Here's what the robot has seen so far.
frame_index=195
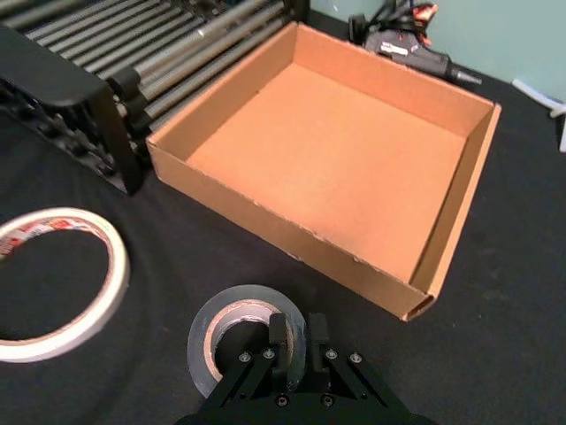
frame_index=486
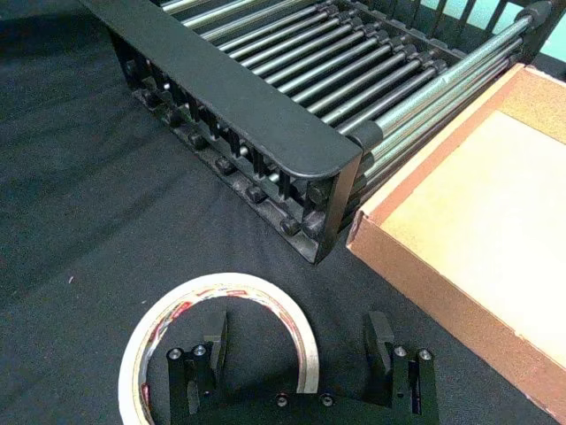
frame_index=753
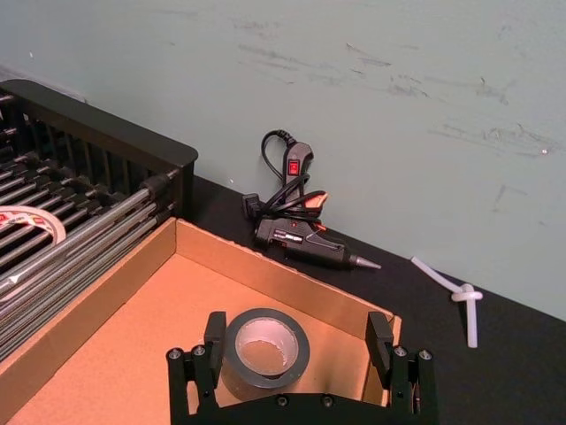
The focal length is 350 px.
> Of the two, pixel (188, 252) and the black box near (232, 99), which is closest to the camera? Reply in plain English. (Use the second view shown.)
The nearer one is the black box near (232, 99).
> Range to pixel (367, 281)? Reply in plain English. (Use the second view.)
The depth is 7.8 inches.
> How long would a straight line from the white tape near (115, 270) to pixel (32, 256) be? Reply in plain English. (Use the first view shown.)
About 2.4 inches.
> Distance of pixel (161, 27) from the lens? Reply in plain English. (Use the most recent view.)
I'd estimate 13.4 inches.
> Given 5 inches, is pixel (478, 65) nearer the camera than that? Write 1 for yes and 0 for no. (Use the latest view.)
0
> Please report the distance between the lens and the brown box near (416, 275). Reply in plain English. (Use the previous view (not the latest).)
Depth: 6.9 inches.
